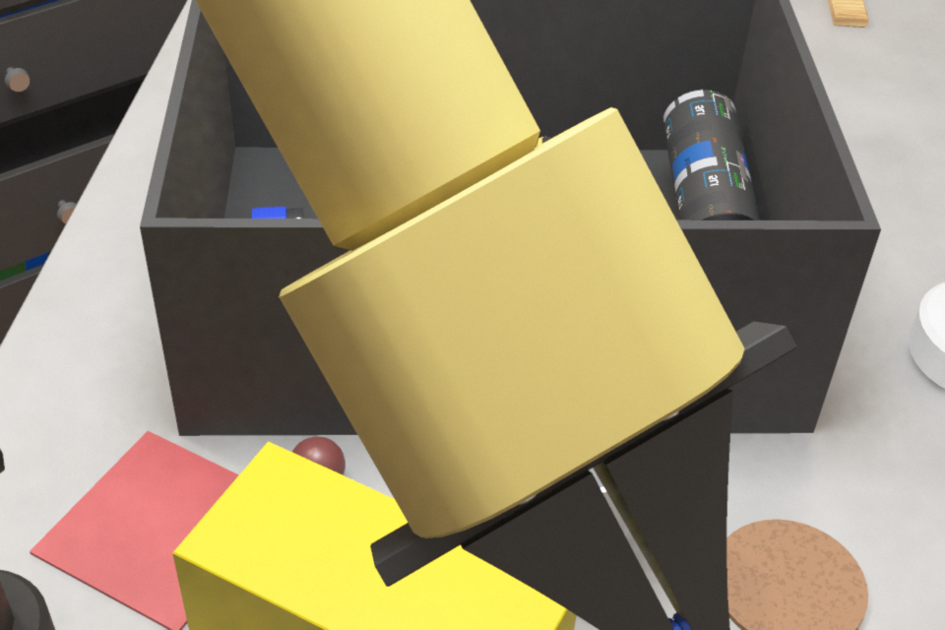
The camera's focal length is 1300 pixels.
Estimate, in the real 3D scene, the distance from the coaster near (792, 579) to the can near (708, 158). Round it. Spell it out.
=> thirty centimetres
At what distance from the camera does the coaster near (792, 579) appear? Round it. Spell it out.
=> seventy-four centimetres
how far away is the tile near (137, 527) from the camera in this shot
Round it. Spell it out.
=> seventy-five centimetres
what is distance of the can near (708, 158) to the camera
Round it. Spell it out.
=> eighty-nine centimetres
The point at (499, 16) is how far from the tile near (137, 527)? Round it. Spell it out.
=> forty-four centimetres
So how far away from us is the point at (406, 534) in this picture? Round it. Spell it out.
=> twenty-eight centimetres
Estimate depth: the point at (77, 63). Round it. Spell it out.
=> one hundred fifty-seven centimetres
